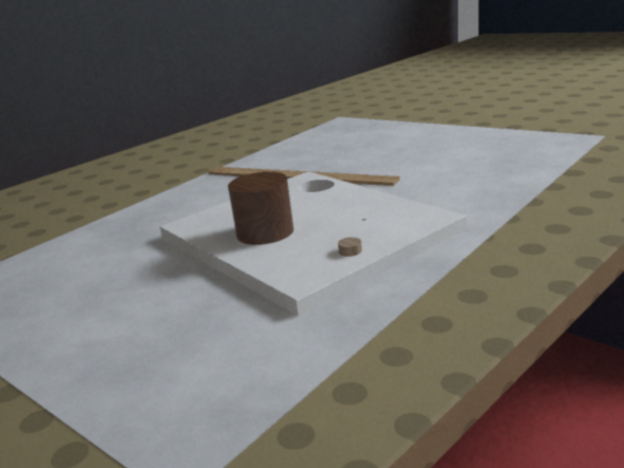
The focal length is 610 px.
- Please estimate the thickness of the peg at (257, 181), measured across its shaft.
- 2 inches.
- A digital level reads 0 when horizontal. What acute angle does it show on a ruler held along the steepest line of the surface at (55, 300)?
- 0 deg.
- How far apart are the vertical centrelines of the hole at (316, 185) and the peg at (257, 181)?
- 4 inches.
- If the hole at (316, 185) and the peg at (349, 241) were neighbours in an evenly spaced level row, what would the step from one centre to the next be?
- 6 inches.
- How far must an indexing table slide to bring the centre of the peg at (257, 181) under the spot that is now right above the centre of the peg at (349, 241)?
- 3 inches.
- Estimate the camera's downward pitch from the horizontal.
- 24 deg.
